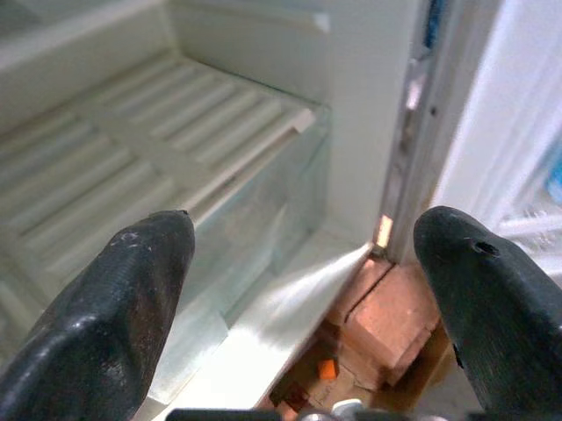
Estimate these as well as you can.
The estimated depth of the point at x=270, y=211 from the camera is 442 millimeters.
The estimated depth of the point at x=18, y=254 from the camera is 289 millimeters.
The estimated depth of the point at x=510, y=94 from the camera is 290 millimeters.
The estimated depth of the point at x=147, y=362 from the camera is 73 millimeters.
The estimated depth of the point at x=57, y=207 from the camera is 320 millimeters.
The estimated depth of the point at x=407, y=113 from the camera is 373 millimeters.
